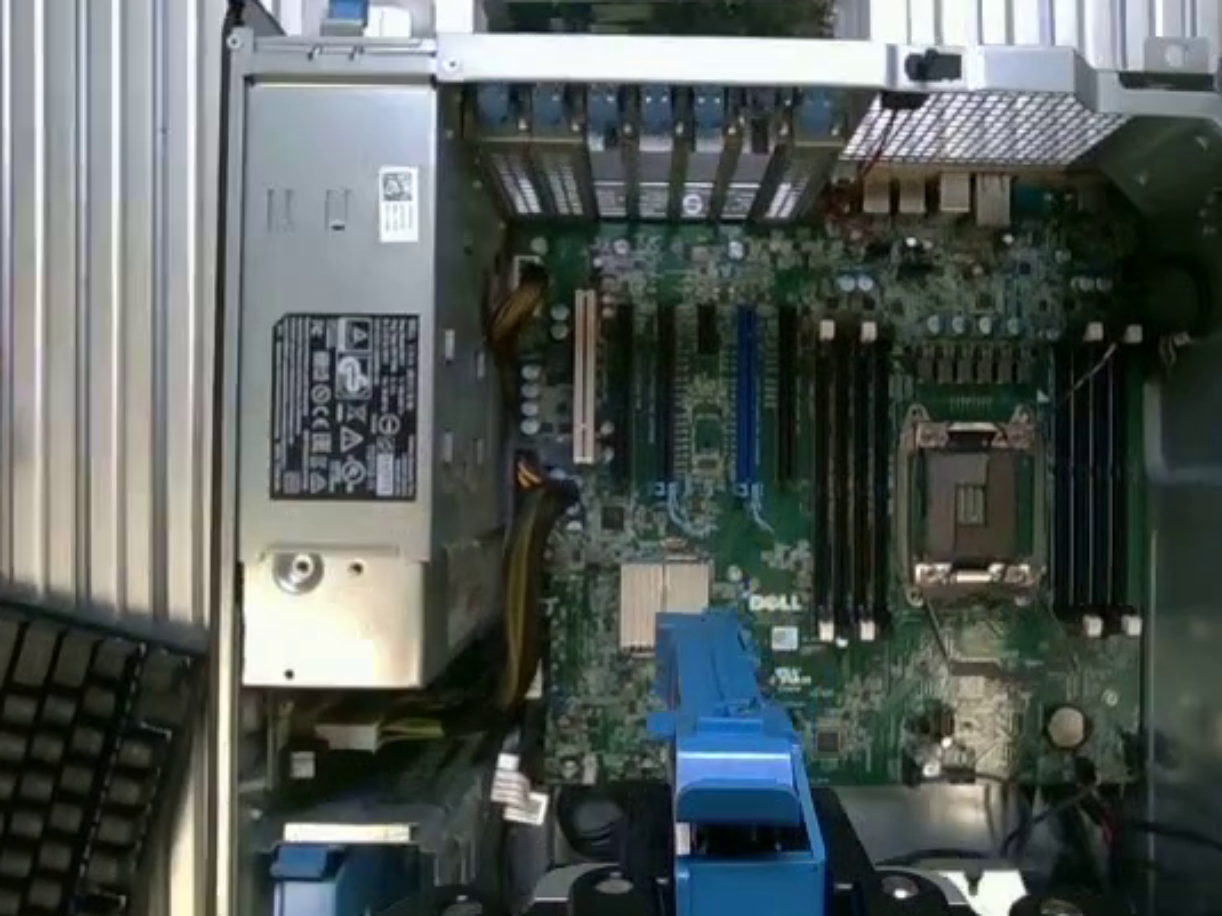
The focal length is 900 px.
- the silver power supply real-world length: 20.8 cm
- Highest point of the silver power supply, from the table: 16.2 cm
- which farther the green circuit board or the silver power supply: the green circuit board
